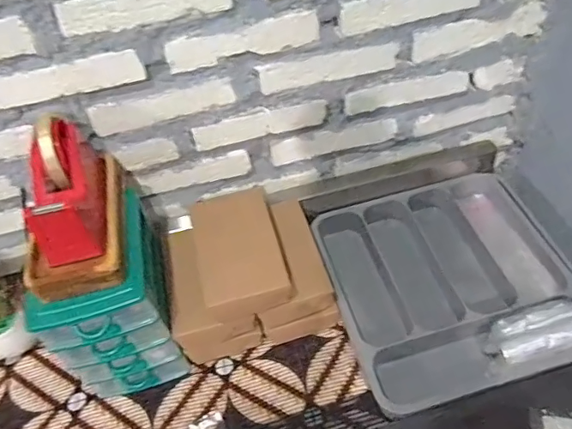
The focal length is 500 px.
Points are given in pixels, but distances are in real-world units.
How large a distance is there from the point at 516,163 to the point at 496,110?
126 mm

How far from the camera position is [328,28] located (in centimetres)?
63.9

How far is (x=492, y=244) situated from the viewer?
734mm

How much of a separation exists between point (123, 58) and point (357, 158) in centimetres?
38.3

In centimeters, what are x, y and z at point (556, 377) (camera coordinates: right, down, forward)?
(34.2, 20.7, 61.5)

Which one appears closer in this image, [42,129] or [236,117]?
[42,129]

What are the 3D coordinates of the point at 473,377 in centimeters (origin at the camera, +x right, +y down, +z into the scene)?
(24.4, 21.1, 63.4)

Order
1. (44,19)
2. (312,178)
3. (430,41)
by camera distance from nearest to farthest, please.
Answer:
(44,19) < (430,41) < (312,178)

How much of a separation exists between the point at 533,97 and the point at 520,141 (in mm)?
105

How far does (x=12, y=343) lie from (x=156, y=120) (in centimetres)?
40.3

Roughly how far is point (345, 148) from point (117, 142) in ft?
1.111

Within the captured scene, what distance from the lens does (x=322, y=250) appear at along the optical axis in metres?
0.769

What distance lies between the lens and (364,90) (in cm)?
71.9

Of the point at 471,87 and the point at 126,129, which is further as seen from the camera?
the point at 471,87

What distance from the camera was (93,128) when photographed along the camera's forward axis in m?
0.650

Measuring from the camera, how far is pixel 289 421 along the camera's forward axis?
2.126 feet

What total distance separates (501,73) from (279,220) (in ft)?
1.314

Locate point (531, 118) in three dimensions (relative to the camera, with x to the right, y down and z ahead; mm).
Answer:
(398, -155, 794)

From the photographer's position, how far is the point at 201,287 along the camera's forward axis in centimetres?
62.8

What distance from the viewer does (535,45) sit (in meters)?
0.721

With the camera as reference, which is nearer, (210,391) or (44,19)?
(44,19)

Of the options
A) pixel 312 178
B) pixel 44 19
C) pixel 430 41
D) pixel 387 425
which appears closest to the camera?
pixel 44 19

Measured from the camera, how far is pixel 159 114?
65.3cm
